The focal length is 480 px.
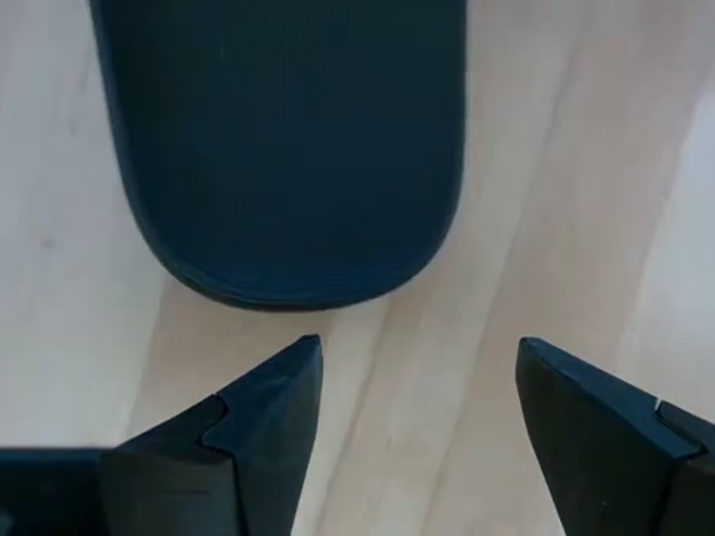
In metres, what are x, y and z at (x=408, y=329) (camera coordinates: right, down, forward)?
(0.016, 0.019, 0.145)

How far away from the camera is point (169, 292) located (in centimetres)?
13.4

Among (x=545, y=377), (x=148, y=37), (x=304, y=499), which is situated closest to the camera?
(x=545, y=377)

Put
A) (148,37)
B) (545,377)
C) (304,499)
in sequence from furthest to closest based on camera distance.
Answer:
(304,499) > (148,37) > (545,377)

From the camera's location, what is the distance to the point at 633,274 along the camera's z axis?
6.13 inches

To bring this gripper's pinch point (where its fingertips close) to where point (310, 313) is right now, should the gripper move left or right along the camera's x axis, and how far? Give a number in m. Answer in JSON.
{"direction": "left", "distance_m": 0.028}

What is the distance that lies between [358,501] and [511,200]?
0.104m

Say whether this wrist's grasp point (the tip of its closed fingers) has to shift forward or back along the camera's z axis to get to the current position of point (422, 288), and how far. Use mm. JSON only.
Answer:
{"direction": "forward", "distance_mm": 36}

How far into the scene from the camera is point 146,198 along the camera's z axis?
126 millimetres

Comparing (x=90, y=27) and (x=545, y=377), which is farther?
(x=90, y=27)

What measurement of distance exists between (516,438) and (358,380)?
57 millimetres

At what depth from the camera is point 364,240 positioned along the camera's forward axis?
0.135 m

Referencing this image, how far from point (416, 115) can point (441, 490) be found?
0.116 m

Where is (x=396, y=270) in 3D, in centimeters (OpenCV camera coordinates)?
(1.1, 0.1, 13.8)

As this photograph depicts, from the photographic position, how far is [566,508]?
82 millimetres

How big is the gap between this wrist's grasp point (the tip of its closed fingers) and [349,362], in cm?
4.0

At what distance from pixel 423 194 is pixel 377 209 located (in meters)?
0.014

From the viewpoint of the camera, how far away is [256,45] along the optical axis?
4.99 inches

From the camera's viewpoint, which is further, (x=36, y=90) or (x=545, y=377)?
(x=36, y=90)

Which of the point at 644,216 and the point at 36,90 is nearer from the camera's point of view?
the point at 36,90

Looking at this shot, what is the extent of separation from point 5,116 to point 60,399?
0.074 m

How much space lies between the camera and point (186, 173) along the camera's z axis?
0.415 ft

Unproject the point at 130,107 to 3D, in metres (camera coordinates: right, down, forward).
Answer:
(-0.057, -0.040, 0.124)

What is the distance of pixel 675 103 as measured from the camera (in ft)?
0.499

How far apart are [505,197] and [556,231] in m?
0.021

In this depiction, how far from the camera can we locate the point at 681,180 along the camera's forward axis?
15.5cm

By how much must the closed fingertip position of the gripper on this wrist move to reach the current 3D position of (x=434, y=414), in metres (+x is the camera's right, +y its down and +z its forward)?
(0.009, 0.026, 0.041)
